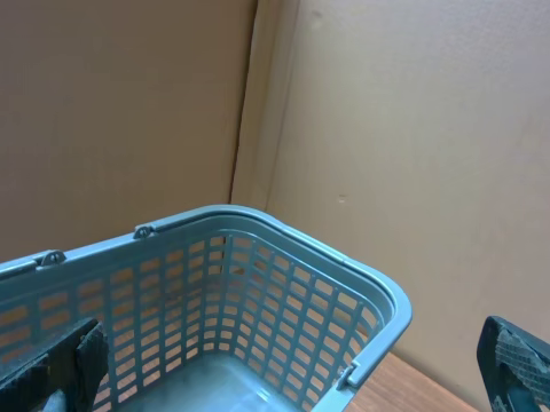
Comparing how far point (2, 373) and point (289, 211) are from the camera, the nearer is point (2, 373).
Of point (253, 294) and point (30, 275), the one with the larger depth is point (253, 294).
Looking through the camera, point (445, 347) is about 65.4cm away.
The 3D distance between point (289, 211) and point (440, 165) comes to 34.6cm.
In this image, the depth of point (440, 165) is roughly 59.4cm.
